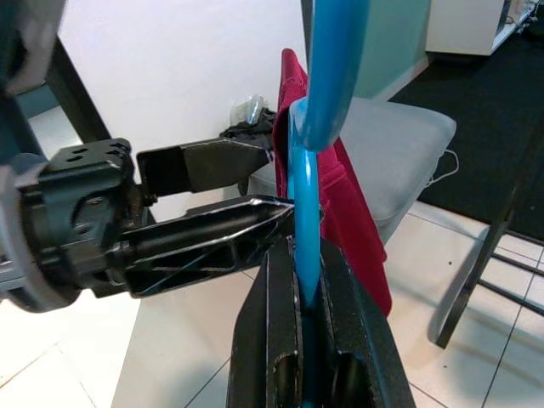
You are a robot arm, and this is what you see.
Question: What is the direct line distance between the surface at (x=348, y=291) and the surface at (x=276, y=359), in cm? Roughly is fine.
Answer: About 2 cm

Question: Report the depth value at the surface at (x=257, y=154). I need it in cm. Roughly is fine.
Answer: About 19 cm

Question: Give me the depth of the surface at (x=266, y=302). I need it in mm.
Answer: About 72 mm

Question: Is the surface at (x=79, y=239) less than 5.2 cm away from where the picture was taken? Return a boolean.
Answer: False

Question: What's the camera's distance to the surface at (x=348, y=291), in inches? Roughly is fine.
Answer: About 3 in

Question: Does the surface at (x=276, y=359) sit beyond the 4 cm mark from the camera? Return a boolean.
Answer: True

